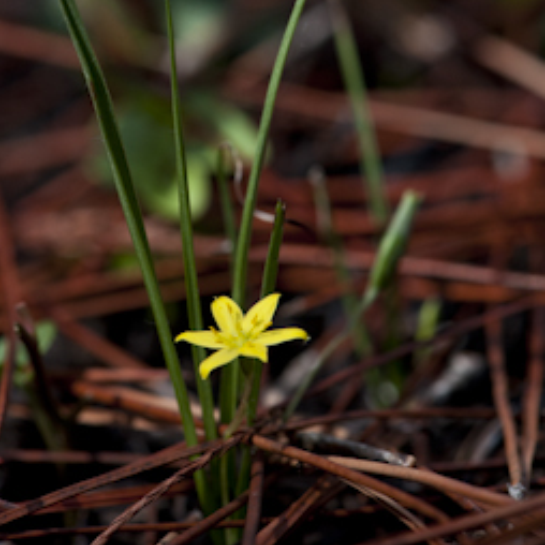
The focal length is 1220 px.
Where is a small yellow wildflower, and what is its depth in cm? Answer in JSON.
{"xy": [241, 333], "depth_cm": 17.3}
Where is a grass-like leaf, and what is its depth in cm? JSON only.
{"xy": [95, 86], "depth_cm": 17.3}
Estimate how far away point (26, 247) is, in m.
0.286
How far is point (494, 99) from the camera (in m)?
0.317
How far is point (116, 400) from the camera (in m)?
0.218
